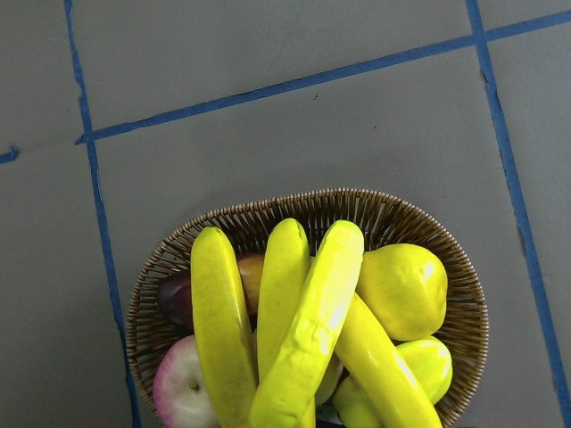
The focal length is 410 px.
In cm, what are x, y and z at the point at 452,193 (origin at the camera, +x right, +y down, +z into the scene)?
(15.4, -1.8, 38.2)

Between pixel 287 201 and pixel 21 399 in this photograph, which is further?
pixel 21 399

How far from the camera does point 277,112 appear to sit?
40.9 centimetres

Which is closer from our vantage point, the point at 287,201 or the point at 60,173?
the point at 287,201

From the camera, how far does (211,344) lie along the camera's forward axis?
298 mm

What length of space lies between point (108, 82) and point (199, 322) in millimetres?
284

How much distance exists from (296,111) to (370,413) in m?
0.275

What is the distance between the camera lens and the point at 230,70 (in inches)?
16.43

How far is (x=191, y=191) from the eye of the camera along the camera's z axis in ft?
1.377

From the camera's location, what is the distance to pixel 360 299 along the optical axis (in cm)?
32.3

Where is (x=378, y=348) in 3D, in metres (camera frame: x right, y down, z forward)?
(0.065, 0.096, 0.291)

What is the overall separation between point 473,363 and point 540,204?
154 millimetres

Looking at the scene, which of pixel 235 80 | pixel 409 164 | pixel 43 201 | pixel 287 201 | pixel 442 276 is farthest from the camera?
pixel 43 201

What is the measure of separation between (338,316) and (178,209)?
220mm

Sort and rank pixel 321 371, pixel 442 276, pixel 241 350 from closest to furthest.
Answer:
pixel 321 371 < pixel 241 350 < pixel 442 276

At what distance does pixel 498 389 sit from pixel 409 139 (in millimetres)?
241

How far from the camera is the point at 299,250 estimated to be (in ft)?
1.095

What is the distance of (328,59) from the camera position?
1.322 feet

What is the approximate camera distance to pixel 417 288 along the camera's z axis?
0.312 meters

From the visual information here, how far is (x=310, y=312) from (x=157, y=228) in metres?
0.221

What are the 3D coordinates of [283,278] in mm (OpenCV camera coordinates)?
(-3, 51, 318)

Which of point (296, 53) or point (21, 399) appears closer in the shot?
point (296, 53)

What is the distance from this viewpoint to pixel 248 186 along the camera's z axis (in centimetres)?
41.1
